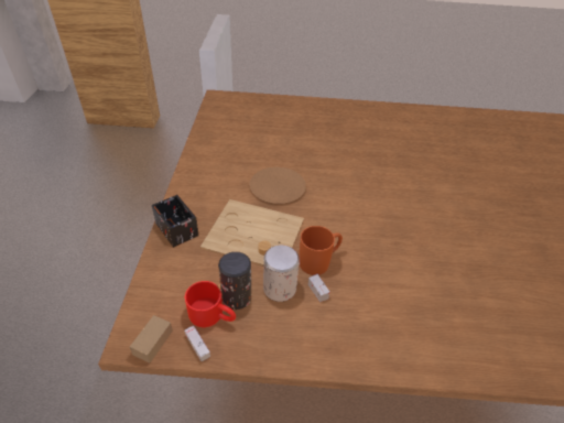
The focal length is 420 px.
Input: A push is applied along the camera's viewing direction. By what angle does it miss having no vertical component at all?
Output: 44°.
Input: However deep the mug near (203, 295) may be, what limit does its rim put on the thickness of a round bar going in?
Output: 0.068 m.
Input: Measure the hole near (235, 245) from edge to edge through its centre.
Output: 0.038 m.
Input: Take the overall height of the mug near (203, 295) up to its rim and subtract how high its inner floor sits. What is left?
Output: 0.057 m.
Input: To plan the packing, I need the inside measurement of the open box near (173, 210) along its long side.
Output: 0.088 m.
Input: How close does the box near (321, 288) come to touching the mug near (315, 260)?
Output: 0.015 m.
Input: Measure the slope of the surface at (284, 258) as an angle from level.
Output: 0°.
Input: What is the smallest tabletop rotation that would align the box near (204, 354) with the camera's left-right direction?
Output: 55°.
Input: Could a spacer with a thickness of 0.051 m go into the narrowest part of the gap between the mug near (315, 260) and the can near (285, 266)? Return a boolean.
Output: False
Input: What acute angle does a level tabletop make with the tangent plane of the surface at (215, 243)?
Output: 1°.
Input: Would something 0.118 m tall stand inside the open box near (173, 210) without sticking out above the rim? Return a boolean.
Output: False
